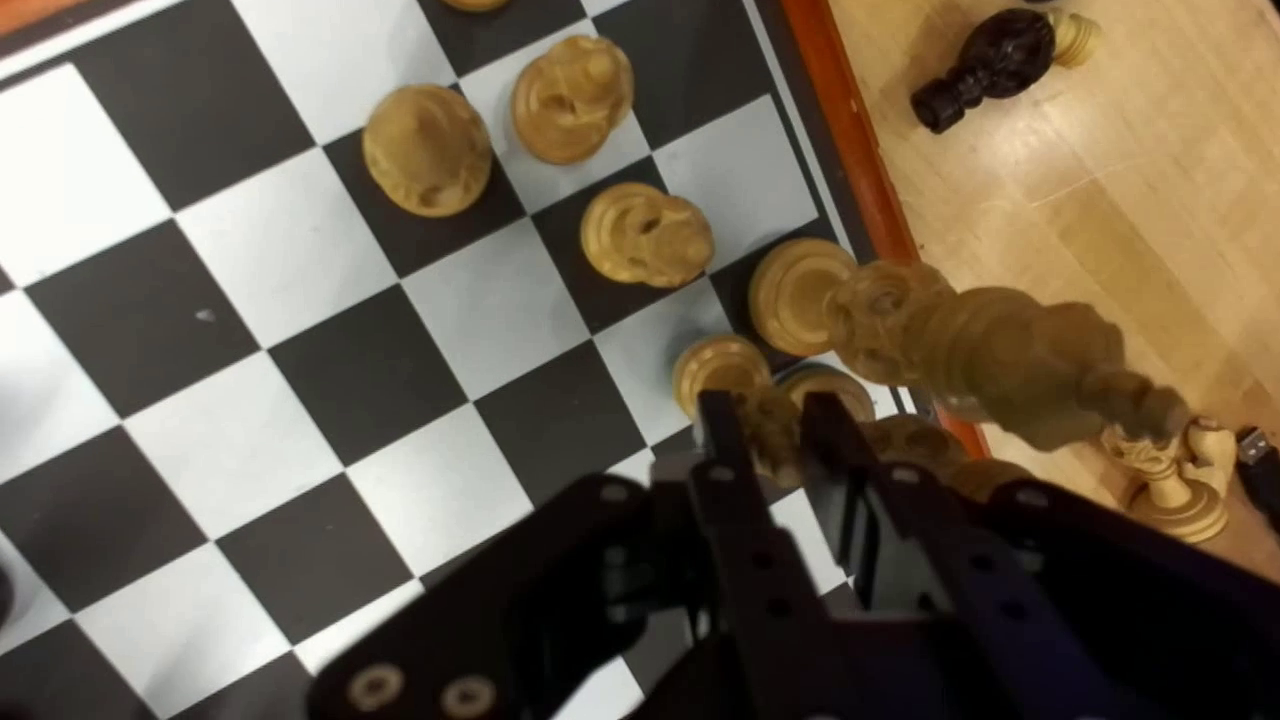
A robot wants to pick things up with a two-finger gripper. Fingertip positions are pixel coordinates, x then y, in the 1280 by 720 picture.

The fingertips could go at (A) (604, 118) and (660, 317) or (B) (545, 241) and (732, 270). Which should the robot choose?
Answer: B

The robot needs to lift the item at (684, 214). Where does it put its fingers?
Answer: [[633, 320], [658, 155]]

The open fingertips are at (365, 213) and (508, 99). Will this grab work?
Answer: No

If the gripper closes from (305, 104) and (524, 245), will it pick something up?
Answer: Yes

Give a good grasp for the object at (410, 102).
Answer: [[411, 60], [462, 245]]

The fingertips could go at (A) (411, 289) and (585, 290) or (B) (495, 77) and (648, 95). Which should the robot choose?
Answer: B

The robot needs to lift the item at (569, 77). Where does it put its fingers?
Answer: [[442, 77], [694, 120]]

